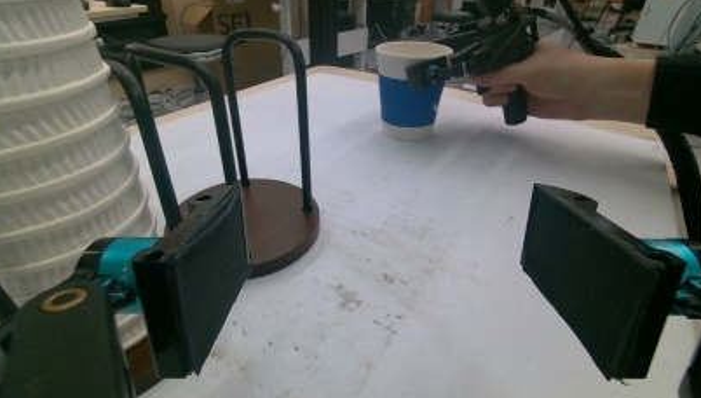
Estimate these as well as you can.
Give a pixel on a cardboard box, and its distance along the optical axis in inches. If it isn't there, say "absent".
Answer: (196, 13), 94.4 in
